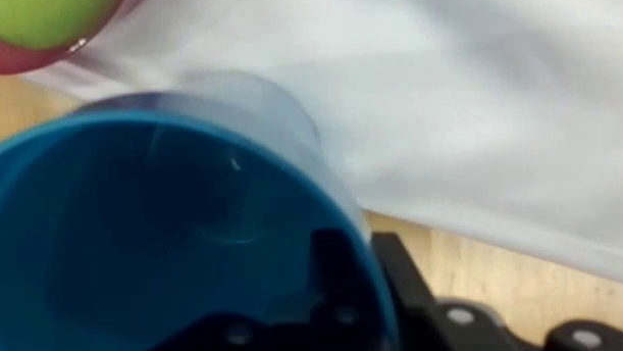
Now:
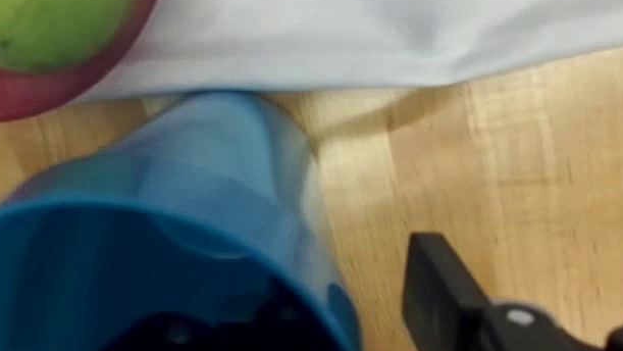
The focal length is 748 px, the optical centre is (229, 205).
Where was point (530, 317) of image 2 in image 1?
on the gripper
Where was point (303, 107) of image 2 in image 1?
out of view
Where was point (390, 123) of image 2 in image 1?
out of view
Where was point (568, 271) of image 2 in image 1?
out of view
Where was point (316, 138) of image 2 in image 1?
out of view
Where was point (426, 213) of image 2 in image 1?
out of view
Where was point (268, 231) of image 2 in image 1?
moved
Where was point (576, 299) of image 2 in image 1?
out of view
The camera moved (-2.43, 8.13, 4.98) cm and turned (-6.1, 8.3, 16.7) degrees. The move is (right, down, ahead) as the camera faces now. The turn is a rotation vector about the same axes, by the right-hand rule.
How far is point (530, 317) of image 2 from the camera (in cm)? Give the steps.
Match in image 1: it moves with the camera, so can't triangulate
Estimated depth ~ 12.7 cm
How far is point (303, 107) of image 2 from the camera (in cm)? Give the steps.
Match in image 1: out of view, so can't triangulate
Estimated depth ~ 25.5 cm
